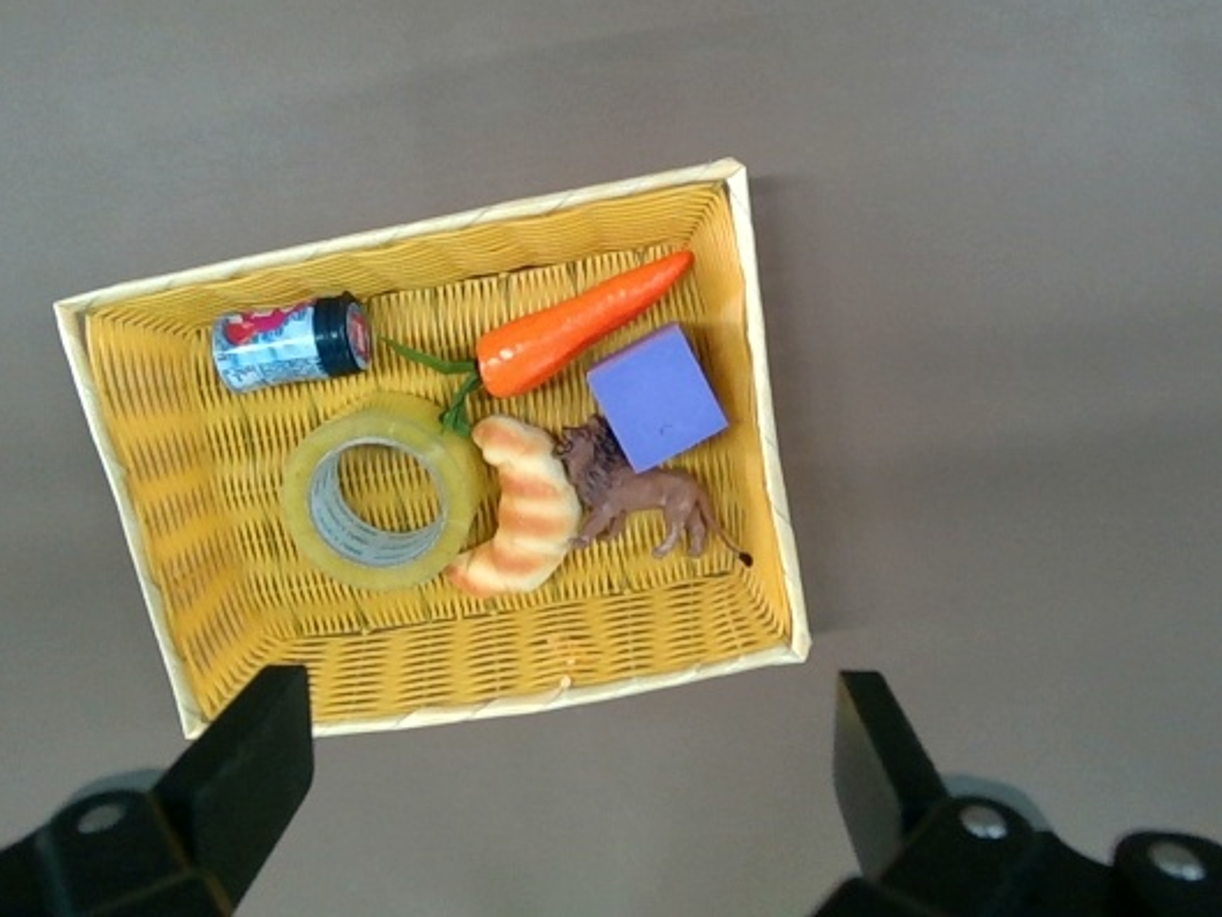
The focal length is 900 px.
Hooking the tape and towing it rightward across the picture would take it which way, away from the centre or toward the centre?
toward the centre
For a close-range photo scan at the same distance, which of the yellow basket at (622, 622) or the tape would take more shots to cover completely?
the yellow basket
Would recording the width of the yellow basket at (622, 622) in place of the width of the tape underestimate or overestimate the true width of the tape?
overestimate
